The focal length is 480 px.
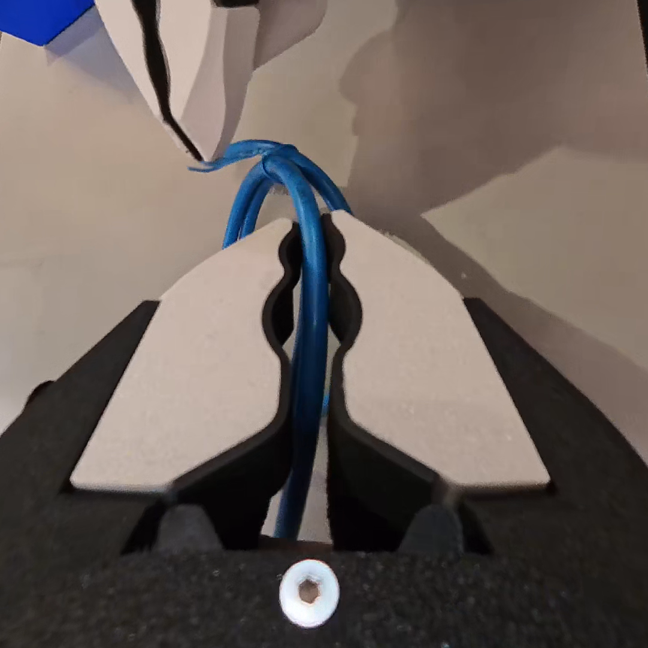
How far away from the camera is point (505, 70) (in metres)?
0.163

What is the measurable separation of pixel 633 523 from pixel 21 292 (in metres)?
0.424

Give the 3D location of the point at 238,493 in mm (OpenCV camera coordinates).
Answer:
(-12, 23, 73)

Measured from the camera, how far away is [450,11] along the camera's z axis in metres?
0.177

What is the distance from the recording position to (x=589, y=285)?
0.145 metres

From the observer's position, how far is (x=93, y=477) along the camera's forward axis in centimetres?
6.7

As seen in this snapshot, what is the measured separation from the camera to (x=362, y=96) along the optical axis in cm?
19.9

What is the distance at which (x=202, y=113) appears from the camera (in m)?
0.138

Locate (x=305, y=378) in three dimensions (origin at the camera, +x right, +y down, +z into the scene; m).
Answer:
(-0.004, 0.011, 0.115)

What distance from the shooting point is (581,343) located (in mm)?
146

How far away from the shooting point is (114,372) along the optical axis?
0.263ft

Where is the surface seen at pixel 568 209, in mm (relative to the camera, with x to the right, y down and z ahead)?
(77, -37, 149)

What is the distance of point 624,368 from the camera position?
0.456 ft
